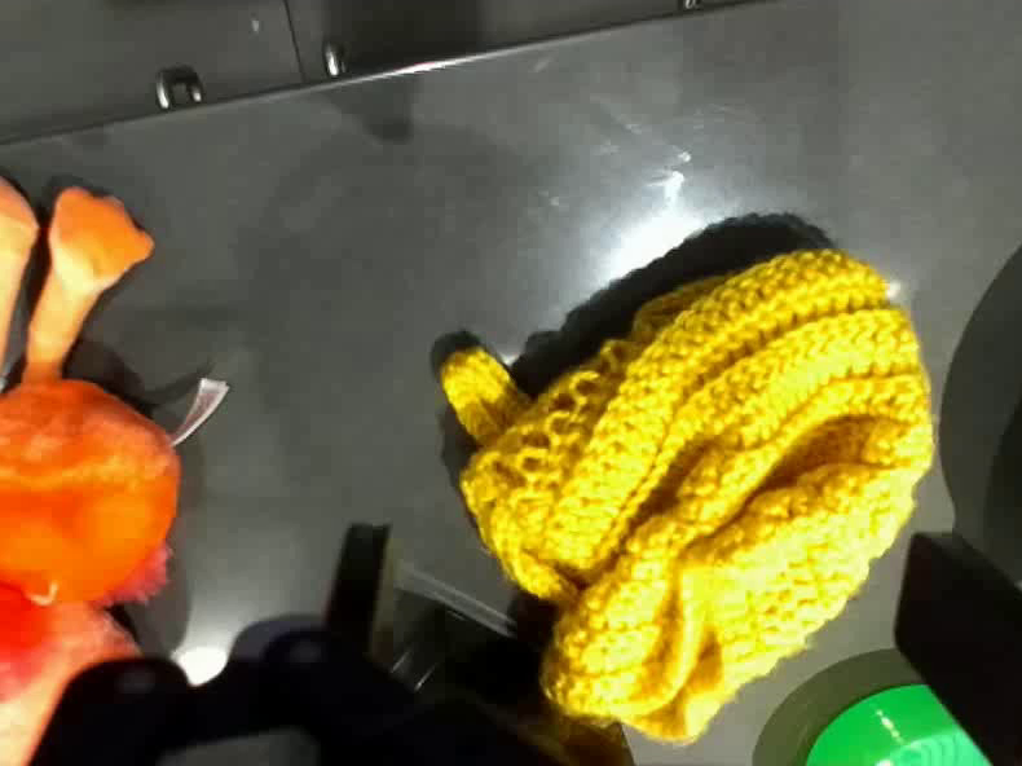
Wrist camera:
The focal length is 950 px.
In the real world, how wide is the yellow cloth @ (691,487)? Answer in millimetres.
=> 161 mm.
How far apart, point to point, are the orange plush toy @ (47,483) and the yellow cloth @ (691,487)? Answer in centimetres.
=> 20.9 cm.
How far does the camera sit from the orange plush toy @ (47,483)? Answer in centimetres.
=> 29.1 cm.
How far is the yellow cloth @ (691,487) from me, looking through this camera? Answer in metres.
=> 0.329 m.
